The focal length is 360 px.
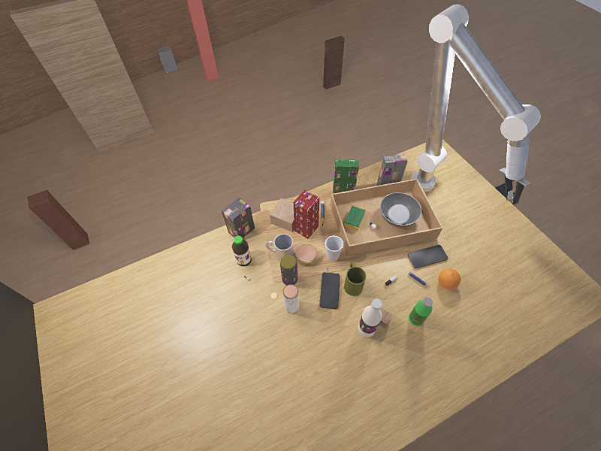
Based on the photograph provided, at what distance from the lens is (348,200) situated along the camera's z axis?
5.143ft

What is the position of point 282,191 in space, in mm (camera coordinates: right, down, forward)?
(-139, -257, 2734)

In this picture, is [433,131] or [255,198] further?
[255,198]

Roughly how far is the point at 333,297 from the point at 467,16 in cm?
100.8

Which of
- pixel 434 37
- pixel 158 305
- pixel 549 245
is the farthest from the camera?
pixel 549 245

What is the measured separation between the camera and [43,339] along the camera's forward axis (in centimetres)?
126.7

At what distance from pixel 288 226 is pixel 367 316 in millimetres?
514

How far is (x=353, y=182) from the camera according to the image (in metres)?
1.54

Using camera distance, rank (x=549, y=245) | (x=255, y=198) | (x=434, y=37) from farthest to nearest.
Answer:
(x=255, y=198)
(x=549, y=245)
(x=434, y=37)

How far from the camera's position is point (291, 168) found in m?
2.86

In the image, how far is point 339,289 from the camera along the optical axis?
4.415ft

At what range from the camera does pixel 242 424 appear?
1.11 meters

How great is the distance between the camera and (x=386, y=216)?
1.52 m

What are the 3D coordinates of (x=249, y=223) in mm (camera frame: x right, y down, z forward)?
(-204, -8, 1461)

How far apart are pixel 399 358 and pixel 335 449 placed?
1.129 feet

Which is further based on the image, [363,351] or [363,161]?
[363,161]

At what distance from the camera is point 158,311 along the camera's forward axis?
4.323 feet

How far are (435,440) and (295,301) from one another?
1.23 meters

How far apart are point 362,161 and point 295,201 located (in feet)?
5.53

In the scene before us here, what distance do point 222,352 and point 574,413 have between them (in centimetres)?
187.8

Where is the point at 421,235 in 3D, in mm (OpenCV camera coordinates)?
(476, 40, 1426)

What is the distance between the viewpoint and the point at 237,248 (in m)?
1.32
